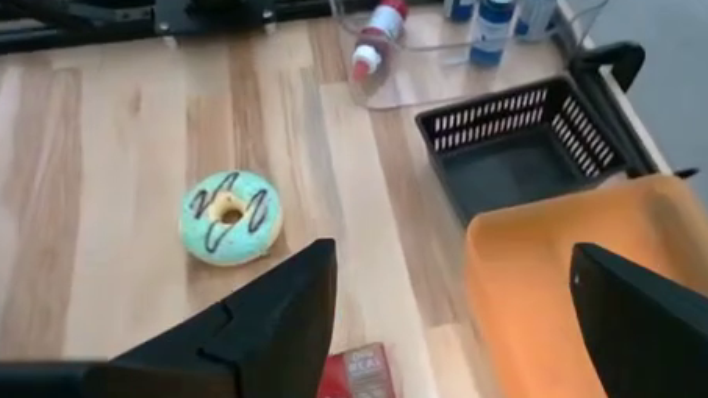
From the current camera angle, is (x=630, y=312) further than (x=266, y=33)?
No

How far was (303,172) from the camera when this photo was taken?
0.474 metres

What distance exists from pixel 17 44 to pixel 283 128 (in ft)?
0.989

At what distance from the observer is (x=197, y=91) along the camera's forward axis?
53.0 cm

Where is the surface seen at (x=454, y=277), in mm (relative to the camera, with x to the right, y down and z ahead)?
(83, 64, 416)

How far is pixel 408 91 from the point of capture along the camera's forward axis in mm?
517

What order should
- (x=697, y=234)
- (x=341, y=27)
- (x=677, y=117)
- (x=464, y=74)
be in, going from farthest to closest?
1. (x=677, y=117)
2. (x=341, y=27)
3. (x=464, y=74)
4. (x=697, y=234)

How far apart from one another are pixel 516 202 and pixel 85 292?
362 millimetres

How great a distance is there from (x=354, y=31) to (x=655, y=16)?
5.966 ft

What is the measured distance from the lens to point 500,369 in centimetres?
36.8

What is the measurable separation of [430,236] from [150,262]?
23.0 centimetres

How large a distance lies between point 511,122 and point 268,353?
0.446 metres

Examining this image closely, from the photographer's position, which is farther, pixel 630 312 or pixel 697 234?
pixel 697 234

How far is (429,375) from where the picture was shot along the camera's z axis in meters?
0.377

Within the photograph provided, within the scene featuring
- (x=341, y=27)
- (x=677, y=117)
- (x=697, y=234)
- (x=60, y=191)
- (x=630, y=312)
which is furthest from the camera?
(x=677, y=117)

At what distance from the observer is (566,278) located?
409 mm

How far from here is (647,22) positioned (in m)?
1.828

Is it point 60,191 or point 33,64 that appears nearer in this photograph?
point 60,191

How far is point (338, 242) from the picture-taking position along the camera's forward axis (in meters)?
0.437

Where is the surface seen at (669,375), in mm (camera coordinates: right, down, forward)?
(45, 25, 69)

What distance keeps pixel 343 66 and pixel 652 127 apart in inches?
55.92

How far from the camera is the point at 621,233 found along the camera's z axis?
0.417 metres

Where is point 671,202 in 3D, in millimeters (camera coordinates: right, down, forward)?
(255, 3, 385)
